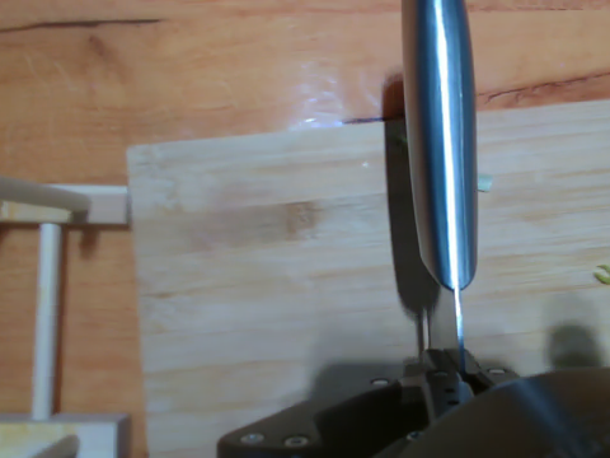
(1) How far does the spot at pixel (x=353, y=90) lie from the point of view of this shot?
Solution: Seen from the camera, the spot at pixel (x=353, y=90) lies at a depth of 30.6 cm.
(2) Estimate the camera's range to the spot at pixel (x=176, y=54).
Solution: The distance from the camera to the spot at pixel (x=176, y=54) is 31.2 cm.
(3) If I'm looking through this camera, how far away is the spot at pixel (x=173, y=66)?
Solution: From the lens, the spot at pixel (x=173, y=66) is about 31.2 cm away.
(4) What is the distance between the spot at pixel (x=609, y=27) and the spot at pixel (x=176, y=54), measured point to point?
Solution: As the crow flies, the spot at pixel (x=609, y=27) to the spot at pixel (x=176, y=54) is 23.3 cm.
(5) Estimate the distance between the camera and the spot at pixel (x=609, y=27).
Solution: The distance from the camera to the spot at pixel (x=609, y=27) comes out to 30.0 cm.
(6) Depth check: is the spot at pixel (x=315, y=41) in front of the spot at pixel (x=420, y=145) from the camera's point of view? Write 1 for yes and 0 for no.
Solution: 0
